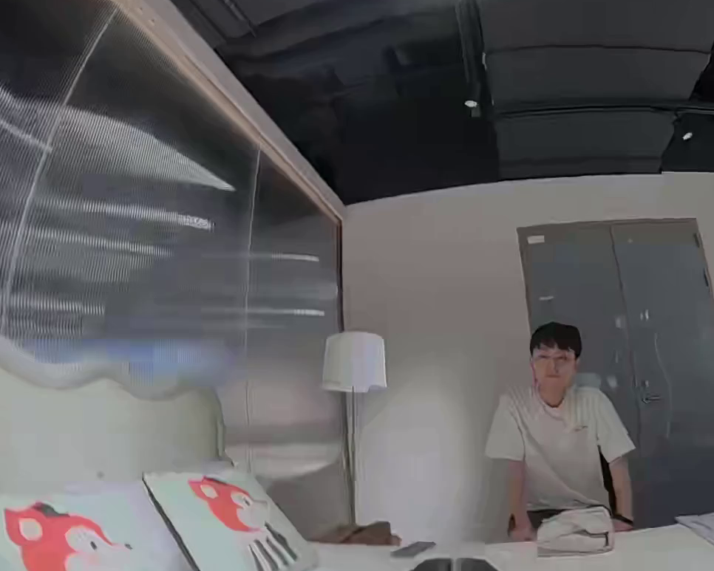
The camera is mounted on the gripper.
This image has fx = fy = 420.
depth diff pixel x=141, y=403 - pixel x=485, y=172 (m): -1.91
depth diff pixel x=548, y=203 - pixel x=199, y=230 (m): 1.11
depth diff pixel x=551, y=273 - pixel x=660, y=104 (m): 0.73
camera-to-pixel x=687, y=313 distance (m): 2.32
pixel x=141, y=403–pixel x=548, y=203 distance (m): 2.89
